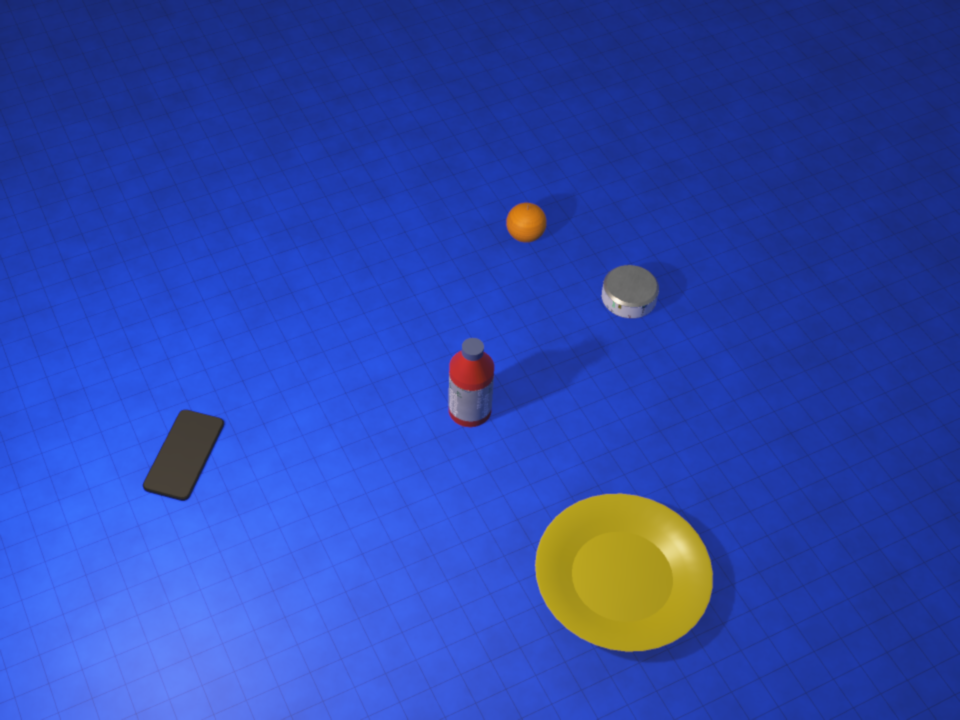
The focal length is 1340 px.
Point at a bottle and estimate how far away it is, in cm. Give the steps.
Location: (471, 384)
Opposite edges: (449, 381), (492, 383)
Size in pixels = √((492 - 449)² + (383 - 381)²) = 43 px
Actual size ≈ 6.1 cm
Depth = focal length × actual size / size in pixels = 1340 × 6.1 / 43 = 190.1 cm
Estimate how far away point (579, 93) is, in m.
2.36
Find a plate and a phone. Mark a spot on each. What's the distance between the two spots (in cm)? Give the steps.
Plate: at (624, 572), depth ≈ 177.6 cm
Phone: at (183, 455), depth ≈ 186.0 cm
Offset in the image plane ≈ 62.1 cm
Depth offset = 186.0 - 177.6 = 8.4 cm
Distance = √(offset in the image plane² + depth offset²) = √(62.1² + 8.4²) = 62.7 cm
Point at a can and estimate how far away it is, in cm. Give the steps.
Location: (630, 291)
Opposite edges: (602, 291), (658, 291)
Size in pixels = 658 - 602 = 56 px
Actual size ≈ 8.5 cm
Depth = focal length × actual size / size in pixels = 1340 × 8.5 / 56 = 203.4 cm
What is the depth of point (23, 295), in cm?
203.6
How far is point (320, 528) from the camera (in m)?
1.81
